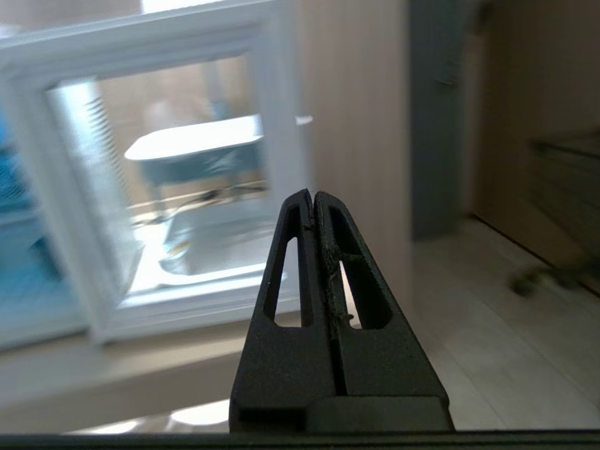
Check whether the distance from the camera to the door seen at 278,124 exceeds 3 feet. No
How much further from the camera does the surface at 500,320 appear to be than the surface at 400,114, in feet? 2.0
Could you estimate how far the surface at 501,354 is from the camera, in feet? 5.5
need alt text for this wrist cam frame Black gripper fingers in front of a white-framed glass panel, with a tiled floor off to the right.
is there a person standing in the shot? No, I don't see anyone in the frame.
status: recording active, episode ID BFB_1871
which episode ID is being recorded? The episode ID is BFB_1871.
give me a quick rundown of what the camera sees Two black slotted gripper fingers point into an indoor space. On the left is a white frame with glass, and a white-topped object shows through it. On the right there's a pale tiled floor, a dark grey door-like panel and part of something on a caster, all fairly blurry.
